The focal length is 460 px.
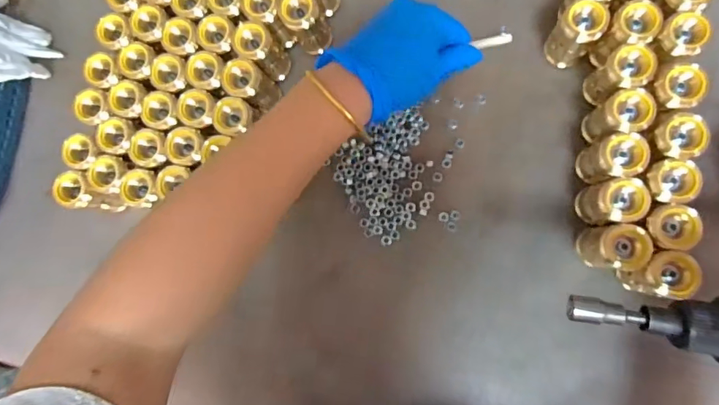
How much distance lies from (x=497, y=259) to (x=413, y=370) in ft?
0.375

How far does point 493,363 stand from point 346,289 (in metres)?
0.131

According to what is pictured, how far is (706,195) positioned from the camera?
0.357m

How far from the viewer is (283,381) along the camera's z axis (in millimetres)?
395

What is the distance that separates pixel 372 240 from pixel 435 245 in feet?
0.175

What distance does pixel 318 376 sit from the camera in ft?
1.280

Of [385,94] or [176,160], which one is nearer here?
[385,94]

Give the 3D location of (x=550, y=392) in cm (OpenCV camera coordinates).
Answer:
(14.7, 14.6, 36.2)

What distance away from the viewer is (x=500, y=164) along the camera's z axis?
0.378 m

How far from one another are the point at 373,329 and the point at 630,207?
0.217 metres

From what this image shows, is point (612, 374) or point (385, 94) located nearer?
point (385, 94)

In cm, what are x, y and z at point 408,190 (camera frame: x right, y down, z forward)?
(4.3, -1.1, 39.5)

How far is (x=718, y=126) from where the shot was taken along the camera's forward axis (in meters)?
0.353

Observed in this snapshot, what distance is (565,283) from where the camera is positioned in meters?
0.367

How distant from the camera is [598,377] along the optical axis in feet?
1.182

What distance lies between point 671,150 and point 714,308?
6.07 inches

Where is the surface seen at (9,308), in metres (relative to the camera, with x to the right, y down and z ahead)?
(-0.344, 0.104, 0.460)

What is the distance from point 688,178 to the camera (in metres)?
0.313

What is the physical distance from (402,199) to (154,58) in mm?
242

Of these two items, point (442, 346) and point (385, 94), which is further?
point (442, 346)

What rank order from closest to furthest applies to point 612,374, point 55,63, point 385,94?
point 385,94 → point 612,374 → point 55,63

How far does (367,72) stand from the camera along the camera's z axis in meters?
0.290

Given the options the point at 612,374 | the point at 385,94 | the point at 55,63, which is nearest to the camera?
the point at 385,94
